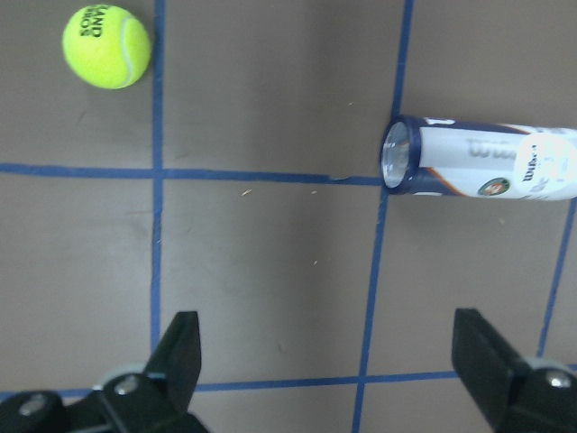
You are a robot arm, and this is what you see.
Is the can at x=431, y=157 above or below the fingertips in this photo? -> above
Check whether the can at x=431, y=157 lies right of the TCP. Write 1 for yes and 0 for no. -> 1
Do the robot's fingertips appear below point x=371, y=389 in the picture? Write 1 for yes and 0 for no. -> 0
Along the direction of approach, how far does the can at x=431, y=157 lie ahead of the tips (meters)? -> 0.240 m
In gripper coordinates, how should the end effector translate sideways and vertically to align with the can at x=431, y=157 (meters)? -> 0.106 m to the right / 0.043 m up
